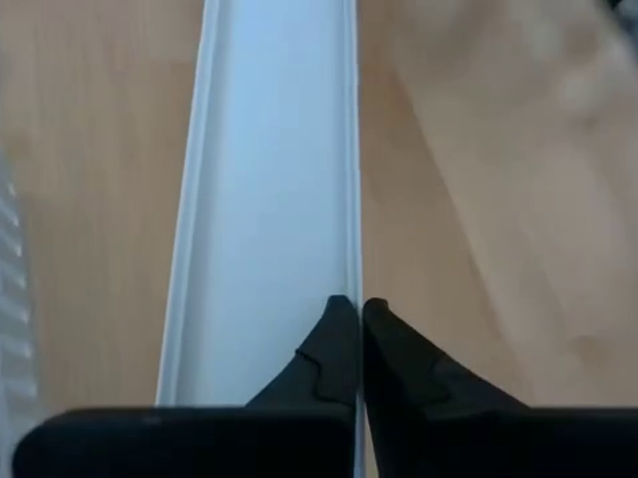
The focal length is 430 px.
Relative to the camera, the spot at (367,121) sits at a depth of 26 cm.
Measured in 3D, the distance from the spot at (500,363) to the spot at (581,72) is 25 cm.
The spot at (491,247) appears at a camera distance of 24 cm.
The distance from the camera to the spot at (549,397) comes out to 21 cm.
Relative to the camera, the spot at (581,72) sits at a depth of 33 cm.
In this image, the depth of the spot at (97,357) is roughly 18 cm.
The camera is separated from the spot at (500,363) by 22 cm.
